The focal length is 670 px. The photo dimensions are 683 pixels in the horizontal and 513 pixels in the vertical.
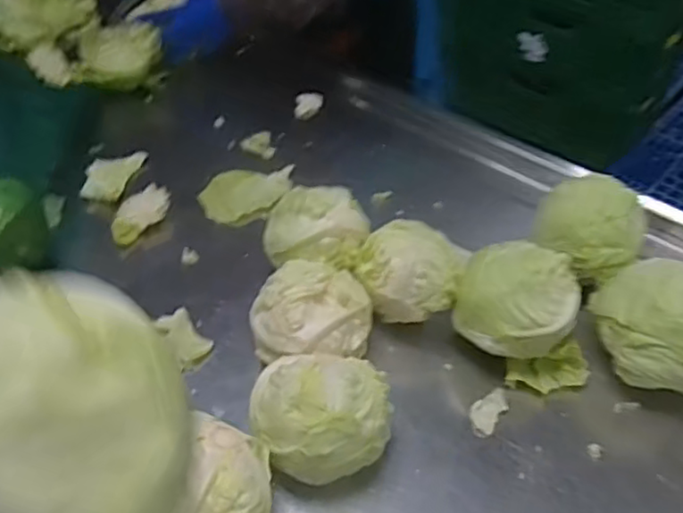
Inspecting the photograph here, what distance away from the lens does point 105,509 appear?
0.20 meters

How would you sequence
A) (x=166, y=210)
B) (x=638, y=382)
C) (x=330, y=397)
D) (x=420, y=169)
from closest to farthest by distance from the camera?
(x=330, y=397)
(x=638, y=382)
(x=166, y=210)
(x=420, y=169)

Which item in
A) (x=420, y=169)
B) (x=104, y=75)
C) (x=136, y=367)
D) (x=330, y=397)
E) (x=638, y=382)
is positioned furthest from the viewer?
(x=104, y=75)

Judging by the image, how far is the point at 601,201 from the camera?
0.73 m

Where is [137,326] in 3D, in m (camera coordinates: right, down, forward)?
(-0.068, 0.024, 0.223)

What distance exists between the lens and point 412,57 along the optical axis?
3.775 ft

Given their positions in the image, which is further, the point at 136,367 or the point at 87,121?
the point at 87,121

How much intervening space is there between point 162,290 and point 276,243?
0.495 ft

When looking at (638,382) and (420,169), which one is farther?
(420,169)

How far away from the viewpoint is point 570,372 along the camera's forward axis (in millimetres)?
689

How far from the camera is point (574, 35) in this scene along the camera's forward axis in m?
2.03

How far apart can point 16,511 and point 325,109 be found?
92.7 cm

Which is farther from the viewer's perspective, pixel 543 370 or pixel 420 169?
pixel 420 169

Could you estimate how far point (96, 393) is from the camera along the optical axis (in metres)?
0.21

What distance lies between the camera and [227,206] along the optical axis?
85.3 cm

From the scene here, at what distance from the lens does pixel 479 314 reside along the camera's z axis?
2.124 ft

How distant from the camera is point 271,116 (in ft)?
3.40

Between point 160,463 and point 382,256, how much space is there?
0.48m

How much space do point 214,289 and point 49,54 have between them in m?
0.58

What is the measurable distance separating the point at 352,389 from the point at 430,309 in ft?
0.51

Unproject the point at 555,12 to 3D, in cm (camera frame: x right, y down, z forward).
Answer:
(64.7, -73.8, 202.3)

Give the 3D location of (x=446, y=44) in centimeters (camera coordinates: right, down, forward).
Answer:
(34.6, -69.7, 219.5)

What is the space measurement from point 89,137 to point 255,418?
579 millimetres
